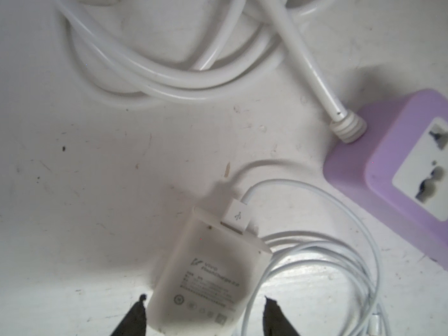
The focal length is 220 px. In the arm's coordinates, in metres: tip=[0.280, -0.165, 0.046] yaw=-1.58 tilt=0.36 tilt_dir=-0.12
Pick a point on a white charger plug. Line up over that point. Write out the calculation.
White charger plug: pixel (209, 277)
Where the gripper would land: (200, 296)
Error right in the image ≈ 0.005 m
Error up in the image ≈ 0.009 m
Image right, in the arm's axes = (cos(yaw), sin(yaw)) = (cos(-1.58), sin(-1.58)) = (-0.009, -1.000)
Image up, in the arm's axes = (-sin(yaw), cos(yaw)) = (1.000, -0.009)
Move = error right * image right + error up * image up = 0.005 * (-0.009, -1.000) + 0.009 * (1.000, -0.009) = (0.009, -0.005) m
Target = tip + move = (0.280, -0.165) + (0.009, -0.005) = (0.289, -0.170) m
Length of the move = sqrt(0.009^2 + (-0.005)^2) = 0.010 m
Already lined up (within 0.02 m)? 0.010 < 0.02, so yes
